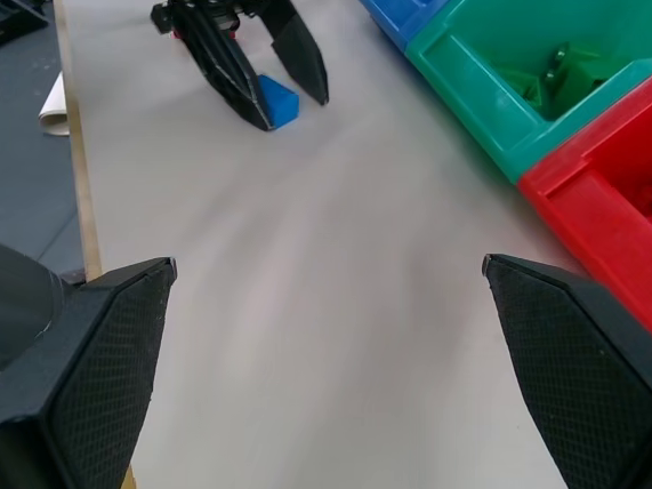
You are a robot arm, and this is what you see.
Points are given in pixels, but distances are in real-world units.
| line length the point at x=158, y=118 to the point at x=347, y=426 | 0.204 meters |
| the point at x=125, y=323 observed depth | 0.074 meters |
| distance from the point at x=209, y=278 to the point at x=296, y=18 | 0.176 meters |
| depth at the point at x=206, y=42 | 0.246 meters |
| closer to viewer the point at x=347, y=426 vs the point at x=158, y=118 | the point at x=347, y=426 |
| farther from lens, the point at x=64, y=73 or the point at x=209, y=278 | the point at x=64, y=73 |
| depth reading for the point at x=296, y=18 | 0.275 meters |
